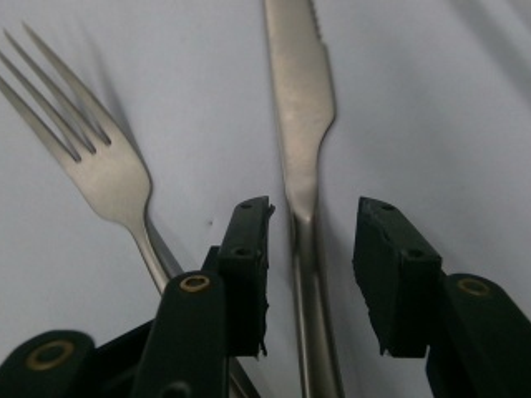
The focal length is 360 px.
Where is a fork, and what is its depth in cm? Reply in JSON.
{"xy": [95, 153], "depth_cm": 12.2}
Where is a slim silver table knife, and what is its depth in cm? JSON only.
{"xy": [302, 88], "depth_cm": 12.3}
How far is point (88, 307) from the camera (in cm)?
12.0
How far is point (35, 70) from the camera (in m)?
0.124
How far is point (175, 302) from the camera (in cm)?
6.4
